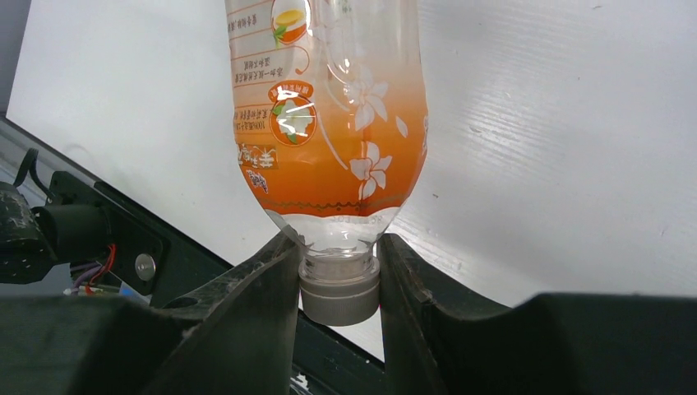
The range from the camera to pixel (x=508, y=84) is 10.0 inches.
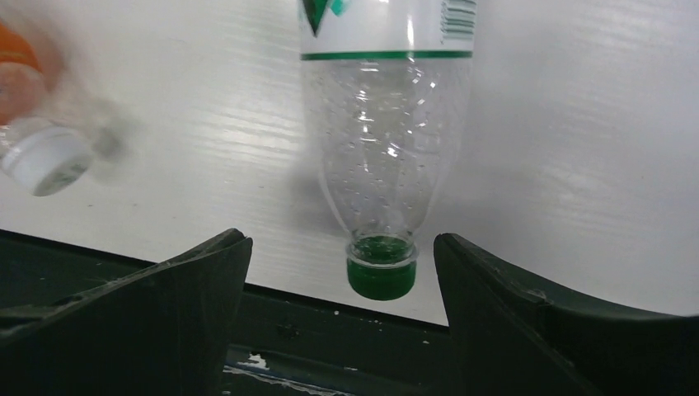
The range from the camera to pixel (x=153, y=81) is 7.0 inches.
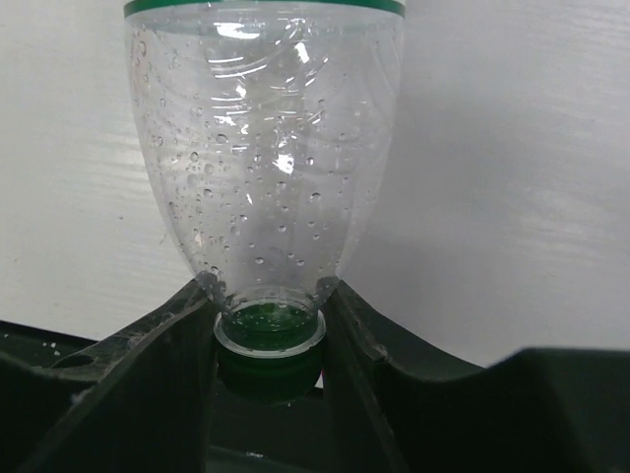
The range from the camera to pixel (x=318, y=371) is 4.5 inches.
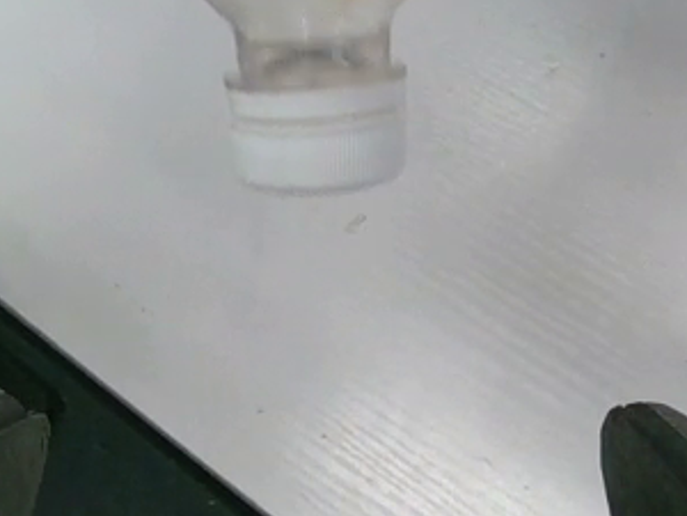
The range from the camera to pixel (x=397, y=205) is 14.7 inches.
